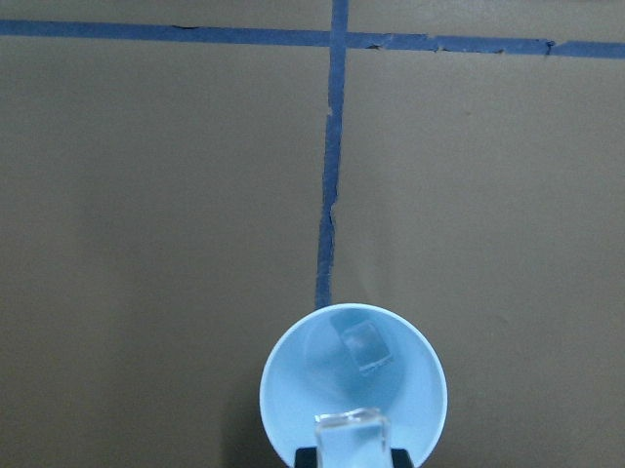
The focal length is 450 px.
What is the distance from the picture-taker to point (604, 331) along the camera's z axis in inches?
10.38

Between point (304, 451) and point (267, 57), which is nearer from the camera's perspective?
point (304, 451)

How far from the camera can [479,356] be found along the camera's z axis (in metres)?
0.265

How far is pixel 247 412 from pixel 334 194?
0.140 m

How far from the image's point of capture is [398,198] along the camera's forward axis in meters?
0.270

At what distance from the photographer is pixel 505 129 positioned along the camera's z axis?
269 millimetres

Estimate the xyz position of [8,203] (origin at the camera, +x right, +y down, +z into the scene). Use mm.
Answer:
(-188, -18, 277)

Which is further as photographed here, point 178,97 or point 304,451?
point 178,97

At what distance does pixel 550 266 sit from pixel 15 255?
32.2cm

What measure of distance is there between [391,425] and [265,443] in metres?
0.086

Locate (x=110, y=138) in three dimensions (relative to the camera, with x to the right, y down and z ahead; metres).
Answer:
(-0.124, -0.057, 0.276)

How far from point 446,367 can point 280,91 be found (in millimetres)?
192

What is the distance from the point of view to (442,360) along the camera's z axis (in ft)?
0.872

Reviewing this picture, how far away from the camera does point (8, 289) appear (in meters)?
0.275

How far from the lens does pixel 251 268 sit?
0.271 m

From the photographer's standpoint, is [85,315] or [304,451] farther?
[85,315]

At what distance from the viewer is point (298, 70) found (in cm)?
27.4

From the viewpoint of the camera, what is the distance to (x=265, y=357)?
269 mm

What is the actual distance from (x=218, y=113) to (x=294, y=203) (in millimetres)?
72

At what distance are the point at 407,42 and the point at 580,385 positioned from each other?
0.228 metres

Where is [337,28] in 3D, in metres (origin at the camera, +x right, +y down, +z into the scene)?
(0.014, -0.124, 0.274)
